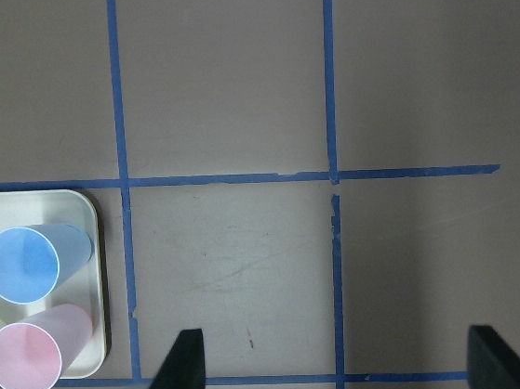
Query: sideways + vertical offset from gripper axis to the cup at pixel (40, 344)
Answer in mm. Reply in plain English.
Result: The in-plane displacement from the gripper axis to the cup at pixel (40, 344) amounts to 293 mm to the left and 151 mm down.
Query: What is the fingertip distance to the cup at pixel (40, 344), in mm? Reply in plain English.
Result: Straight-line range from the fingertips to the cup at pixel (40, 344): 434 mm.
